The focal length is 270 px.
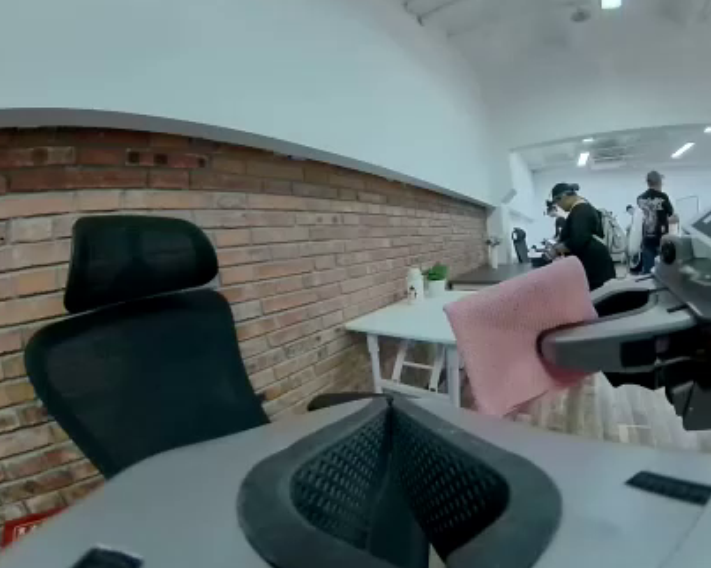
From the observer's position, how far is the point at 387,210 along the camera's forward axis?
145.2 cm

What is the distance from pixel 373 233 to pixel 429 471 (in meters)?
1.314

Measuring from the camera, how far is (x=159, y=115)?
504 millimetres

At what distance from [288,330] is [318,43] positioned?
113.5 centimetres

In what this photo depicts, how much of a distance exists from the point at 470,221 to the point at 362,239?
69.29 inches

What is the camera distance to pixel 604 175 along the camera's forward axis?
10.342ft

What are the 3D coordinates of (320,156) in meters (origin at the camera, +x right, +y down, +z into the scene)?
(-0.143, -0.490, 0.963)

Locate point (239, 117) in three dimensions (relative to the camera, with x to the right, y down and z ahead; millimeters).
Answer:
(-341, -466, 657)

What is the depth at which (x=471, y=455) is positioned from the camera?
64 millimetres

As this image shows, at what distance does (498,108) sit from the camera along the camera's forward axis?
265.2 centimetres

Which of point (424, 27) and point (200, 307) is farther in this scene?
point (424, 27)

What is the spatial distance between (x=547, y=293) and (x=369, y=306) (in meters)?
1.172

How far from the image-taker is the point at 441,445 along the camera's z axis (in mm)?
76

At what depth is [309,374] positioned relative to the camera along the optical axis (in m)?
1.042

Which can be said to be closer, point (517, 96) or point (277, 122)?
point (277, 122)

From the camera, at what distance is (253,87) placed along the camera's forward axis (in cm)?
67.1

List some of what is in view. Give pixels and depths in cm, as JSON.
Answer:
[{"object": "cloth", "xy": [512, 334], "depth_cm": 16.9}, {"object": "chair", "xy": [149, 371], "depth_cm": 52.7}]

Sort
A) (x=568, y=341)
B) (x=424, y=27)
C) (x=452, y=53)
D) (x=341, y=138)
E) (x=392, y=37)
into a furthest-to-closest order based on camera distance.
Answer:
(x=452, y=53)
(x=424, y=27)
(x=392, y=37)
(x=341, y=138)
(x=568, y=341)
